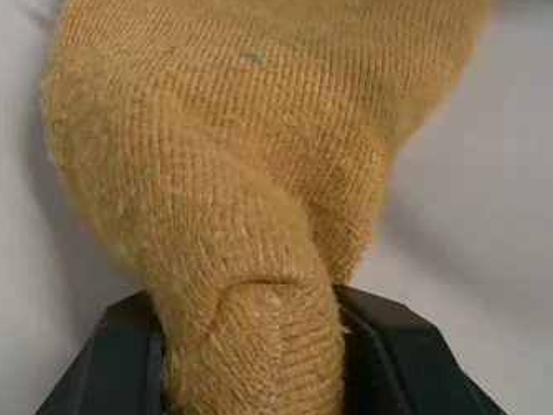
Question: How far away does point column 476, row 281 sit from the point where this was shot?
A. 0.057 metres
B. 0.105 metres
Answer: B

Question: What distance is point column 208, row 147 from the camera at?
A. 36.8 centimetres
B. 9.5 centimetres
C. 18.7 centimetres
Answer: B

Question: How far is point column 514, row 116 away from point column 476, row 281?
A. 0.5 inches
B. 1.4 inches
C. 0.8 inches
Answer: B

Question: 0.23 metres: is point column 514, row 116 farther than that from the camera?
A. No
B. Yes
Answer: A

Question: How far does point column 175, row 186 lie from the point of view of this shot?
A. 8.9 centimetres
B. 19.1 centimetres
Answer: A

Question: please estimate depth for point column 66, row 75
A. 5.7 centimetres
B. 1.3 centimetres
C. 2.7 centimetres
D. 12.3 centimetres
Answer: D

